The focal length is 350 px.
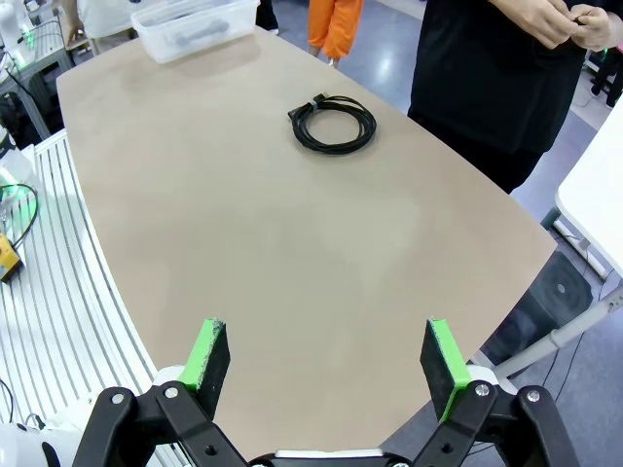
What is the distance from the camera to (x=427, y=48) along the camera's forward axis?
0.617 metres

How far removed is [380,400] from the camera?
0.367m

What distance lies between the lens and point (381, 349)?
0.402 meters

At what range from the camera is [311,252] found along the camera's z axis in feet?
1.552

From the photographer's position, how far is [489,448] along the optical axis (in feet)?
3.426

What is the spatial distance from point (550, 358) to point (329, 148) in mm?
1389

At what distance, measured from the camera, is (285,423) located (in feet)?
1.151

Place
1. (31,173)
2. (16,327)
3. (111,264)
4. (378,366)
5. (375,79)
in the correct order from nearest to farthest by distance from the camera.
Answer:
1. (378,366)
2. (111,264)
3. (16,327)
4. (31,173)
5. (375,79)

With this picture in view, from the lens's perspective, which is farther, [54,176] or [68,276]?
[54,176]

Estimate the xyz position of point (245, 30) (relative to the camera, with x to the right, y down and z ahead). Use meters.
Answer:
(-0.185, -0.577, 0.826)

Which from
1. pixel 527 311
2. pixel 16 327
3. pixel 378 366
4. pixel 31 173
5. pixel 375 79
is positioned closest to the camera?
pixel 378 366

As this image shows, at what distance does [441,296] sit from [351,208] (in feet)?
0.599

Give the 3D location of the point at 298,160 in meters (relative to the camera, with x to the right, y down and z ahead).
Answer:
(-0.025, -0.135, 0.570)

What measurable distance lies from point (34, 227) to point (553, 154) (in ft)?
9.226

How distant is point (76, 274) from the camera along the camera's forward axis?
0.596 metres

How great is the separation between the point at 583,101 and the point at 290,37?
2952mm

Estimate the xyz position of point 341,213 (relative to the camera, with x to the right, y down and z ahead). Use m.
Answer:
(0.041, -0.041, 0.511)

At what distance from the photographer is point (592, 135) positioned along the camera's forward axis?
2247 millimetres

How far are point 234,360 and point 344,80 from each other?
61.6 cm

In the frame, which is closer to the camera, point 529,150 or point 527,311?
point 529,150

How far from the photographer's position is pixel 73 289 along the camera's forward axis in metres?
0.579

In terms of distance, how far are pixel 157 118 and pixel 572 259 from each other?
6.423ft

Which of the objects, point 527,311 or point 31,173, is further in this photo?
point 527,311
